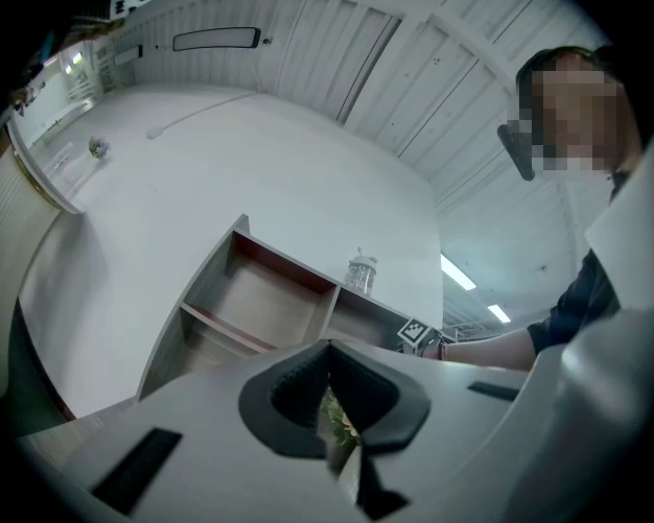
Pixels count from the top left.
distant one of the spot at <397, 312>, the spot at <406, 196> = The spot at <406, 196>.
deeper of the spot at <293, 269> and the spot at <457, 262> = The spot at <457, 262>.
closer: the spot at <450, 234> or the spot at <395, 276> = The spot at <395, 276>.
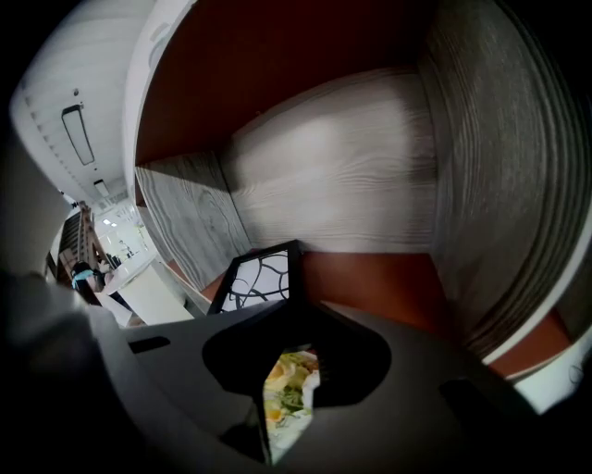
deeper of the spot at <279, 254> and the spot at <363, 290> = The spot at <279, 254>.
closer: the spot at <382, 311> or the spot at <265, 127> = The spot at <382, 311>.
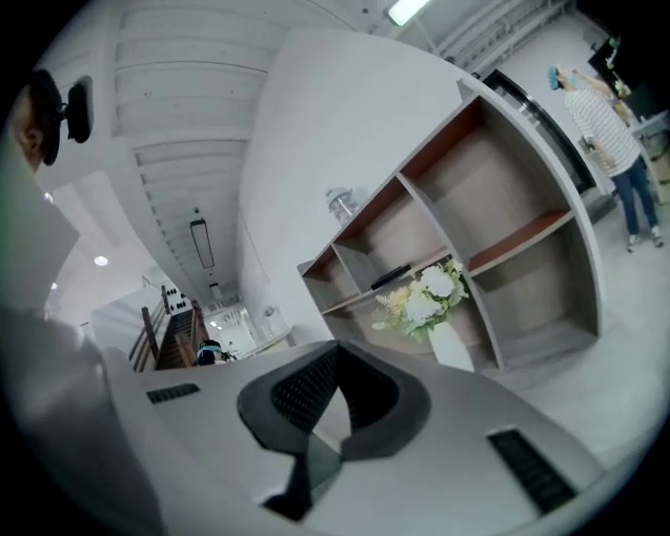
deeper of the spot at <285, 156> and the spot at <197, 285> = The spot at <197, 285>.
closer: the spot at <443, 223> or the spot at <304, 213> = The spot at <443, 223>.
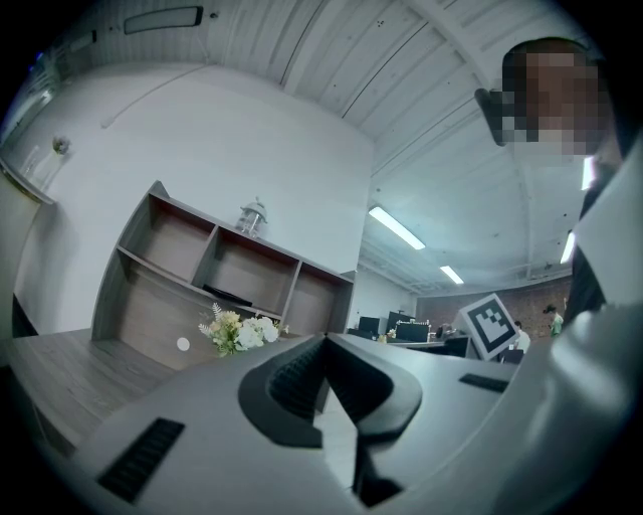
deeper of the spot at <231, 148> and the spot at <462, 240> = The spot at <462, 240>.
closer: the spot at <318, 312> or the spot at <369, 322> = The spot at <318, 312>.
